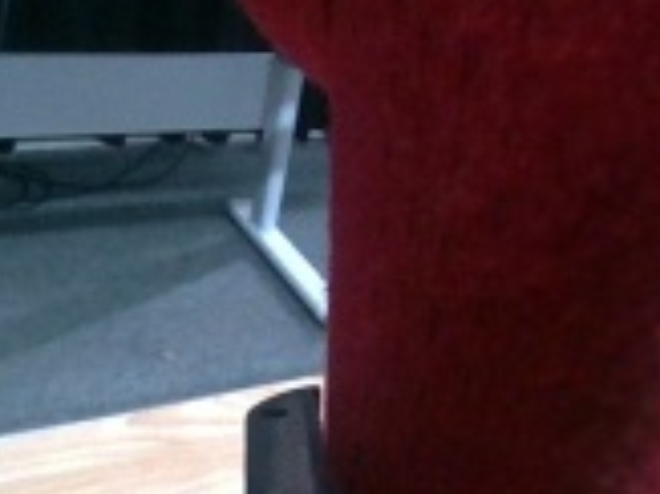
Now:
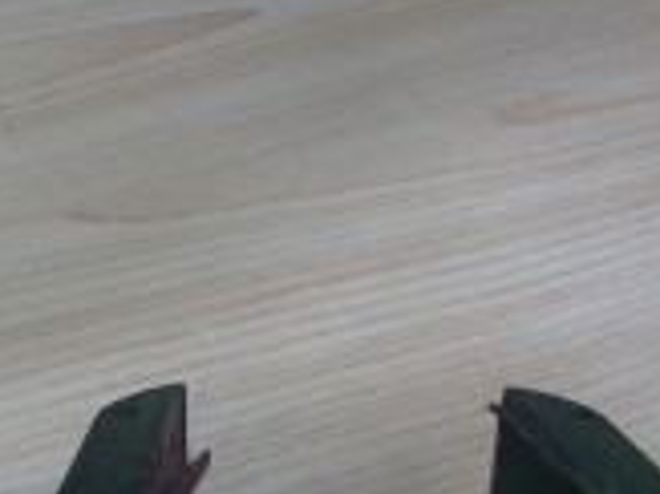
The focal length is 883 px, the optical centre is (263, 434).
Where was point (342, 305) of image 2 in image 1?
out of view
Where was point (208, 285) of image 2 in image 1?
out of view
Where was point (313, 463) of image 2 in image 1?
out of view
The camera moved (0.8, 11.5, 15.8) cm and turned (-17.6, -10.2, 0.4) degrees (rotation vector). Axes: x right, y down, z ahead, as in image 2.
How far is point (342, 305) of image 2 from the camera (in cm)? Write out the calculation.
Same point in image 1: out of view, so can't triangulate
Estimated depth ≈ 15.7 cm
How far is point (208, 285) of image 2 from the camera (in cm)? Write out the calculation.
Same point in image 1: out of view, so can't triangulate
Estimated depth ≈ 15.9 cm
